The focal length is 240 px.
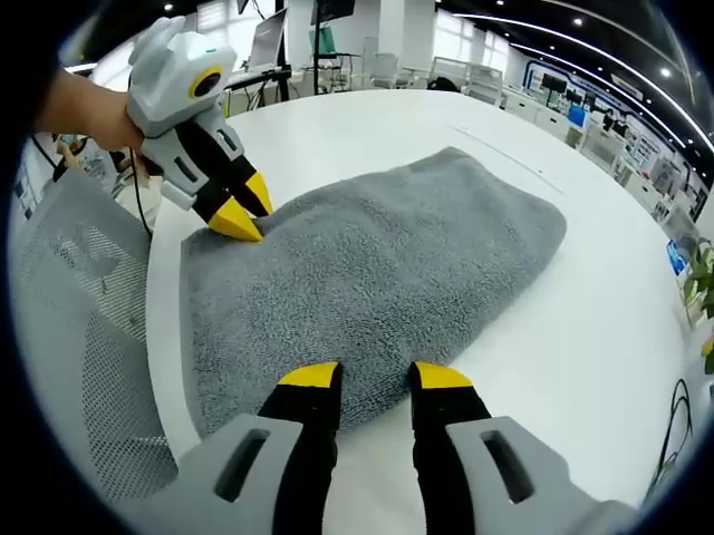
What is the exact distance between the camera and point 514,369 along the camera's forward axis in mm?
128

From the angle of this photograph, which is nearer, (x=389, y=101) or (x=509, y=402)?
(x=509, y=402)

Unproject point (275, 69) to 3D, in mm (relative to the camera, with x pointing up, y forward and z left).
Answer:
(624, 536, 305)

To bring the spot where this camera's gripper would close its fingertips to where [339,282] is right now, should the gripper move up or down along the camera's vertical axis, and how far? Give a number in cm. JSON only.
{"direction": "up", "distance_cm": 4.1}

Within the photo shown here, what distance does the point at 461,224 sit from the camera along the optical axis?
19.2cm

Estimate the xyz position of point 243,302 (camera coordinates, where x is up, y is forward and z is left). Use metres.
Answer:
(-0.028, 0.143, 0.085)

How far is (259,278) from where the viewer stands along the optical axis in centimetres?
15.6

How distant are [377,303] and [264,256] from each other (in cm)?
9.3

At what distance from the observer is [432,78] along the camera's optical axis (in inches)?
82.38

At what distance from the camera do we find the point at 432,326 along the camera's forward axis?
134mm

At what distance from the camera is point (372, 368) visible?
118 millimetres

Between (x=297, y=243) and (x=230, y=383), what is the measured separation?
4.47 inches

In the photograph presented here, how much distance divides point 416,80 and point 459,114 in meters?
2.73

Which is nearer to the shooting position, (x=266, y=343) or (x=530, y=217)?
(x=266, y=343)

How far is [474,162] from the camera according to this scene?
25.6 cm

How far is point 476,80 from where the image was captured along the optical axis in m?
1.97

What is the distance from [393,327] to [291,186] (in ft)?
0.67

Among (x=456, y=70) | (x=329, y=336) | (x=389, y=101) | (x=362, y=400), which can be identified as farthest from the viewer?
(x=456, y=70)

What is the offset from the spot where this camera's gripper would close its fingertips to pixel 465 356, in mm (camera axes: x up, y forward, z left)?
(-7, 9, -52)

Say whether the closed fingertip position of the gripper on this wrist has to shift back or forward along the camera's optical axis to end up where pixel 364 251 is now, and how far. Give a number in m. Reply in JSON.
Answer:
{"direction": "forward", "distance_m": 0.043}

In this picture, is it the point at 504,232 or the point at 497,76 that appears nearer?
the point at 504,232

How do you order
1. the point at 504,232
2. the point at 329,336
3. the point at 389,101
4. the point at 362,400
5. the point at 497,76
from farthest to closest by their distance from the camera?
the point at 497,76, the point at 389,101, the point at 504,232, the point at 329,336, the point at 362,400

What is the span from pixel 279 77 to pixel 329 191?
2.789ft

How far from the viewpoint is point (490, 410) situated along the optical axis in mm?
112

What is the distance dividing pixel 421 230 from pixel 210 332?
0.577 feet

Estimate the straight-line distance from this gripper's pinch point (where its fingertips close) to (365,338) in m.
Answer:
0.02

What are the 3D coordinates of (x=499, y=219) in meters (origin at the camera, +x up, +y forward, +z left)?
(0.039, 0.197, -0.123)
